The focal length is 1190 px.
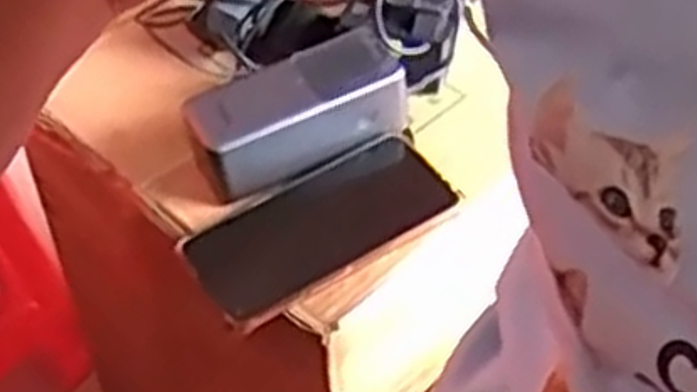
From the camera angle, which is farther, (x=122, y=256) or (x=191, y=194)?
(x=122, y=256)

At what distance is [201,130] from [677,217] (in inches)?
18.43

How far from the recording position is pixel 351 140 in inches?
28.72

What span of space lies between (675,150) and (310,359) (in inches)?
19.38

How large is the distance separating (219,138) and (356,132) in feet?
0.283

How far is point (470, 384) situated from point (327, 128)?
31.6 centimetres

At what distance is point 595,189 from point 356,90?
1.466 ft

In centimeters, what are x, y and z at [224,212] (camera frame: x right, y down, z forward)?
(-7.5, 1.0, 72.1)

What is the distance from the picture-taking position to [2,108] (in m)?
0.324

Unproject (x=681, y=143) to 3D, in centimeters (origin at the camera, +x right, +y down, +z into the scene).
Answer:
(7.1, -1.1, 25.8)

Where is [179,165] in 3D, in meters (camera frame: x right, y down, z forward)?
(-0.107, -0.019, 0.747)

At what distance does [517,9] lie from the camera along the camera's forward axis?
27.9cm

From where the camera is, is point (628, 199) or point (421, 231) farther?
point (421, 231)

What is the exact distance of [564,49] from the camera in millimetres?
274

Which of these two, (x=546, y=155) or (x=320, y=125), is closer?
(x=546, y=155)

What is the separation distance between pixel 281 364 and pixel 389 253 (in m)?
0.126

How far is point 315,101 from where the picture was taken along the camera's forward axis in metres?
0.709

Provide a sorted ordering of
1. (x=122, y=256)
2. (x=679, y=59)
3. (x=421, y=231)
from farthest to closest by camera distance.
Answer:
(x=122, y=256) → (x=421, y=231) → (x=679, y=59)

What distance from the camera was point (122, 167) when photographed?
0.741m

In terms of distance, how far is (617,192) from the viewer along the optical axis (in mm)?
269

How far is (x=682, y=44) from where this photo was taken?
0.256 meters

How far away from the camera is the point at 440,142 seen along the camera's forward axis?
2.484ft

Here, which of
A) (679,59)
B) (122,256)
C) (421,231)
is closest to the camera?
(679,59)
